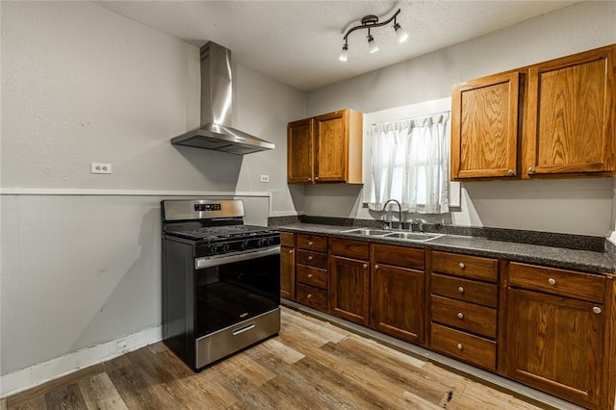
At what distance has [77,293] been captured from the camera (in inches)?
82.5

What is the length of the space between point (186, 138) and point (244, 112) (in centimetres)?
102

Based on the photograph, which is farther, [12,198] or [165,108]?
[165,108]

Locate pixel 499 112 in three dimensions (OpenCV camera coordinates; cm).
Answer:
(145, -71, 217)

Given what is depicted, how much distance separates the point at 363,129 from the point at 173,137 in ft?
6.72

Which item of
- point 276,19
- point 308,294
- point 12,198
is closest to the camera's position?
point 12,198

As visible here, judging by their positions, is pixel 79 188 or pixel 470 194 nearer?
pixel 79 188

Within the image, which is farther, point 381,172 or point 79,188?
point 381,172

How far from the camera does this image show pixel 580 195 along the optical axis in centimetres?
208

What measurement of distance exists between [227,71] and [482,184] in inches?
103

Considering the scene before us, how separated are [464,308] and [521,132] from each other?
4.47ft

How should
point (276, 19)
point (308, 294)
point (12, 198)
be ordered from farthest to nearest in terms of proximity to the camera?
point (308, 294), point (276, 19), point (12, 198)

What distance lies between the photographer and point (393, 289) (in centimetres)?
241

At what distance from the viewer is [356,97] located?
345 cm

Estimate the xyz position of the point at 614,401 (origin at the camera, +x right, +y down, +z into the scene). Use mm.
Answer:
(1651, 1060, 1535)

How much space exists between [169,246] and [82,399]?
109cm

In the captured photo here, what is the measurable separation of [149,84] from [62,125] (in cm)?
76

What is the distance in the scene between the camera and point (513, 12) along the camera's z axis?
7.27 feet

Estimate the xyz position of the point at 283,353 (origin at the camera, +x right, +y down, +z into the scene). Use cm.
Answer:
(-20, 120, 230)

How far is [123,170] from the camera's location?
2326 mm

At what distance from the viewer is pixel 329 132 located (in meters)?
3.31

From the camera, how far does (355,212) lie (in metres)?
3.47

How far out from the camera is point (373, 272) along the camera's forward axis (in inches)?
99.5
